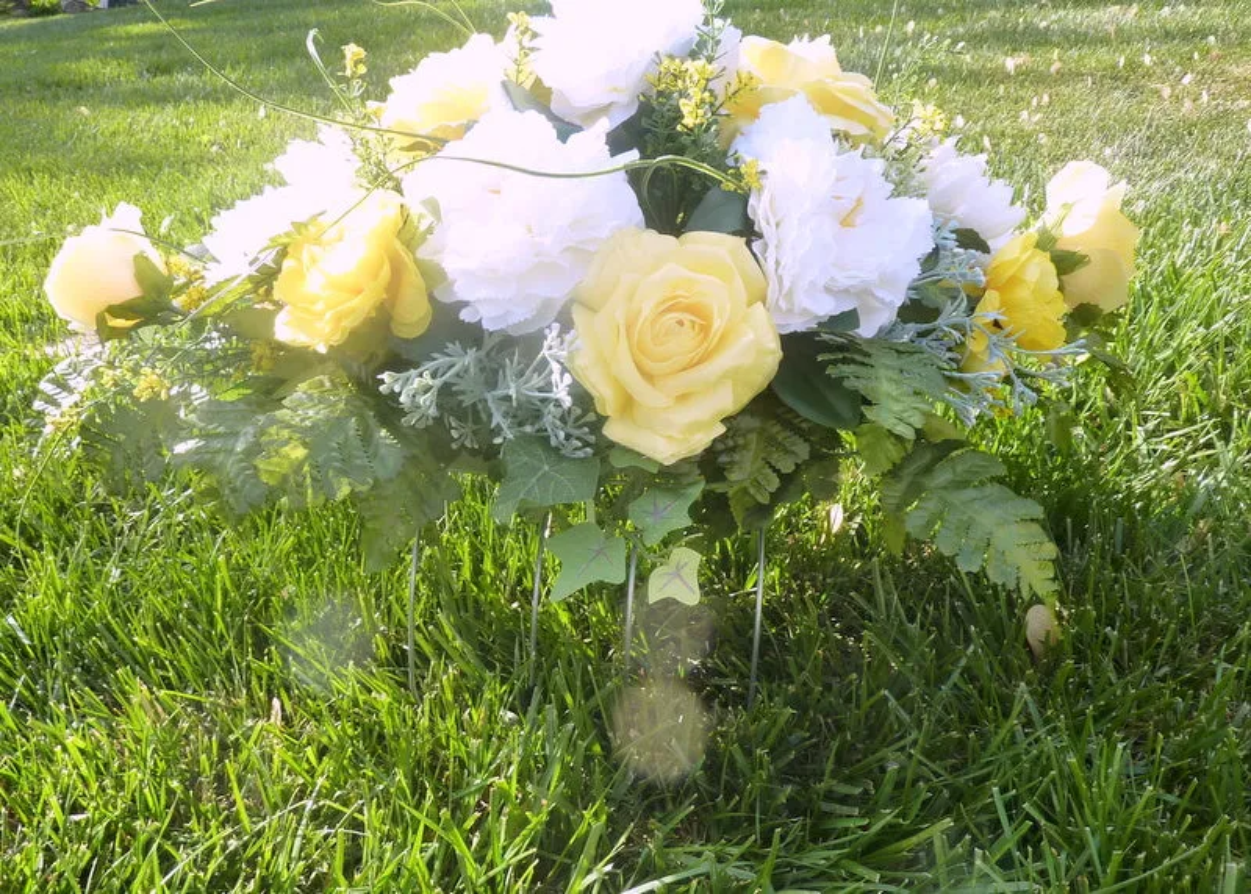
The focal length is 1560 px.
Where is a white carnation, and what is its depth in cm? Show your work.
Position in the image: (829, 225)
Edges: (770, 107), (879, 328)
Size in the image = √((879 − 770)² + (328 − 107)²) = 246 px
Actual size ≈ 11.1 cm
Depth = focal length × actual size ÷ size in the image = 1560 × 11.1 ÷ 246 = 70.4 cm
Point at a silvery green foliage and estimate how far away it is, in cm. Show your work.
Position in the image: (498, 393)
Edges: (382, 382), (593, 414)
Size in the image = √((593 − 382)² + (414 − 382)²) = 213 px
Actual size ≈ 9.9 cm
Depth = focal length × actual size ÷ size in the image = 1560 × 9.9 ÷ 213 = 72.5 cm
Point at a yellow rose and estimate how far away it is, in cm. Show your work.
Position in the image: (673, 338)
Edges: (660, 460), (685, 235)
Size in the image = √((685 − 660)² + (460 − 235)²) = 226 px
Actual size ≈ 10.0 cm
Depth = focal length × actual size ÷ size in the image = 1560 × 10.0 ÷ 226 = 69.0 cm
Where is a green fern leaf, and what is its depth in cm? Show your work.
Position in the image: (971, 516)
Edges: (899, 463), (1056, 583)
Size in the image = √((1056 − 899)² + (583 − 463)²) = 198 px
Actual size ≈ 9.3 cm
Depth = focal length × actual size ÷ size in the image = 1560 × 9.3 ÷ 198 = 73.3 cm
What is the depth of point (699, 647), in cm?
96.6
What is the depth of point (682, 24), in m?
0.771
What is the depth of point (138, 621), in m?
0.979
